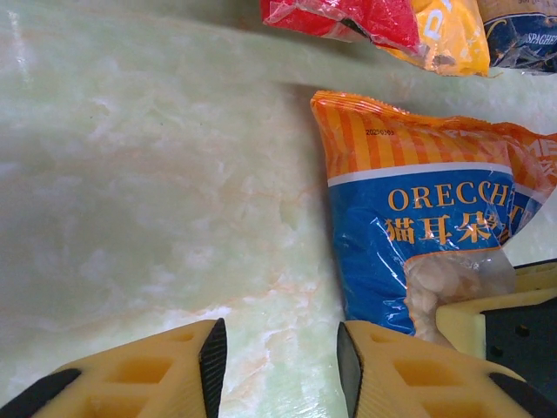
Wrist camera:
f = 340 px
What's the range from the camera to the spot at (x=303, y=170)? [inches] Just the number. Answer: 9.0
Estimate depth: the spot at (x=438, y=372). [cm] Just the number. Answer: 6.3
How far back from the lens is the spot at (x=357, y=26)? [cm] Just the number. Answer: 15.8
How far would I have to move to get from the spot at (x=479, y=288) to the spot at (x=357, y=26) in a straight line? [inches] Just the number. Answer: 6.4
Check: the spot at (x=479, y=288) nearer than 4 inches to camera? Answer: no
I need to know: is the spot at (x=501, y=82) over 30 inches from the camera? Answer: no
